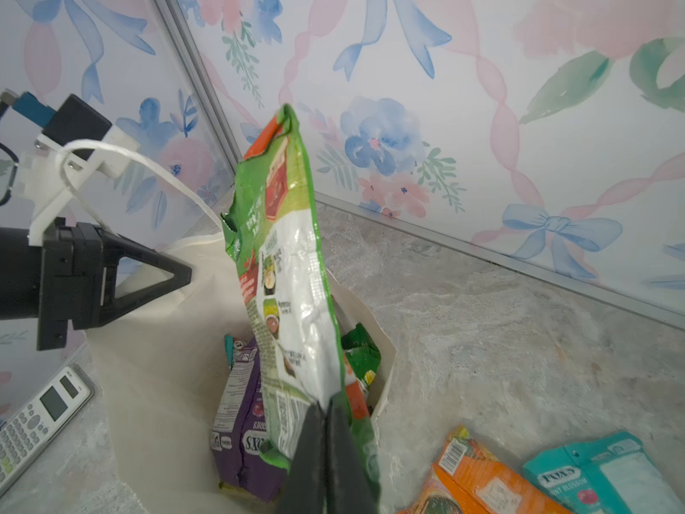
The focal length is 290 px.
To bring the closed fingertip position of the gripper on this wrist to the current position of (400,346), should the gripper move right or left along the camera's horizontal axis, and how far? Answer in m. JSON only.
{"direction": "right", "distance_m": 0.092}

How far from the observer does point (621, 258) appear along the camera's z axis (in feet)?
1.47

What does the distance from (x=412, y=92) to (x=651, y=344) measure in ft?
1.60

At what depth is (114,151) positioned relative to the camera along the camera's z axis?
0.19 metres

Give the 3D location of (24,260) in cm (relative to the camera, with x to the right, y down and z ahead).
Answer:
(-20.3, 0.2, 17.4)

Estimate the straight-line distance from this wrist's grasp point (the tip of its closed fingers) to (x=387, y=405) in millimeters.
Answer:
350

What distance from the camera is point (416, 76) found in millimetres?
405

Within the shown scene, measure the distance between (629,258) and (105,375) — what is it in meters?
0.64

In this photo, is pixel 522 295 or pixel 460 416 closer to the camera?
pixel 460 416

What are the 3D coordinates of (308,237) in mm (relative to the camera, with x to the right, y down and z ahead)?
(-11, -6, 93)

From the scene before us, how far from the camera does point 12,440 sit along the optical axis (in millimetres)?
404

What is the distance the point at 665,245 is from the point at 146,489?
0.62 meters

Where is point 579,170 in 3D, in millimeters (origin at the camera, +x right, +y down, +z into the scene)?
(313, -107, 394)

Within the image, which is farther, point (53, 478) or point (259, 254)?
point (53, 478)

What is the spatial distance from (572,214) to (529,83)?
0.648ft

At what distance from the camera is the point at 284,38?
1.487ft

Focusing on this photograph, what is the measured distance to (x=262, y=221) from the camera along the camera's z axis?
0.378 ft

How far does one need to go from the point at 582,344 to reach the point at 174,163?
0.81 metres

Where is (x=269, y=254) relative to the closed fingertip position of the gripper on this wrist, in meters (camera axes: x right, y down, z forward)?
(-0.025, -0.052, 0.014)

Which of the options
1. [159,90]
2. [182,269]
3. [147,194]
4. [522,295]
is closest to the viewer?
[182,269]

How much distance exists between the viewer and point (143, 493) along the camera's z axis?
0.530ft

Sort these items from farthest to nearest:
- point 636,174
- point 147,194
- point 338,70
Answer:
point 147,194, point 338,70, point 636,174

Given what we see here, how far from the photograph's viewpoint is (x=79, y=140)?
177 mm

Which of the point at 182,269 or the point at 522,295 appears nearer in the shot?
the point at 182,269

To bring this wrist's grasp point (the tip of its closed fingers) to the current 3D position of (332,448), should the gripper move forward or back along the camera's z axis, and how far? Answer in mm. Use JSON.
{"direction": "back", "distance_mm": 24}

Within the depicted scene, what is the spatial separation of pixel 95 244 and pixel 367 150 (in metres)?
0.44

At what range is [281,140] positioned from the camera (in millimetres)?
104
